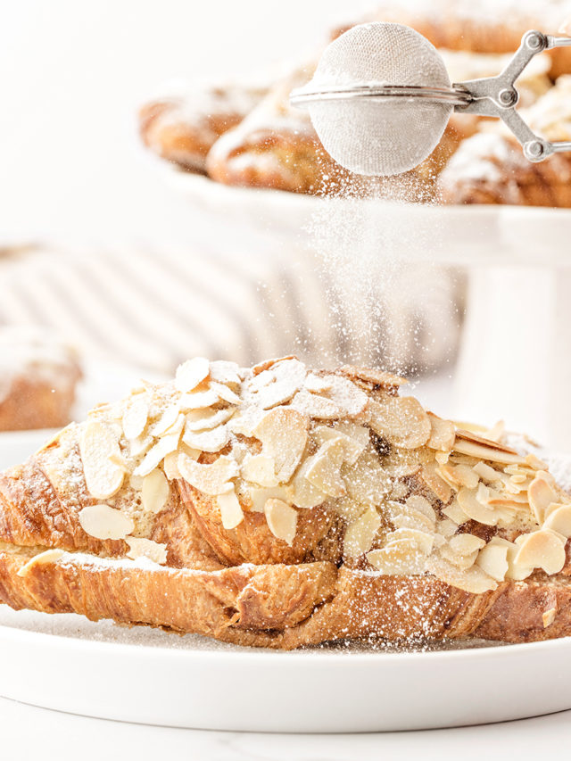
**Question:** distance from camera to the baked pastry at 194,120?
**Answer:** 0.641 metres

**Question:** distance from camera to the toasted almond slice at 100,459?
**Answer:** 0.415 metres

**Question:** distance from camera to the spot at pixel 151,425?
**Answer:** 0.419 metres

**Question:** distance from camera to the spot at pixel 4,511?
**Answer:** 0.410 metres

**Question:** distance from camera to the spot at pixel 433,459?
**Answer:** 0.416 metres

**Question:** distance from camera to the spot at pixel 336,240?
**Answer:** 0.452 metres

